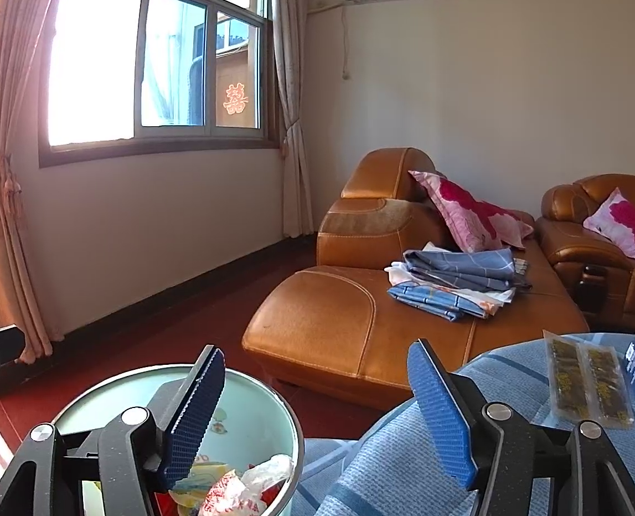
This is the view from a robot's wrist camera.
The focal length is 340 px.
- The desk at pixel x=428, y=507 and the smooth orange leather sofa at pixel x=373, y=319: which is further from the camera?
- the smooth orange leather sofa
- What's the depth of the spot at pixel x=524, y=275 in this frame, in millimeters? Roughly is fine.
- 1129 mm
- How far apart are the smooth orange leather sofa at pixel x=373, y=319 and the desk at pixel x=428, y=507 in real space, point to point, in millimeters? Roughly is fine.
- 753 mm
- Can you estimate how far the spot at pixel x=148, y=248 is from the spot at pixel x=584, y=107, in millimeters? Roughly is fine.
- 3102 mm
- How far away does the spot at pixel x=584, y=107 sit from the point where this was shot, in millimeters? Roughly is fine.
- 1793 mm
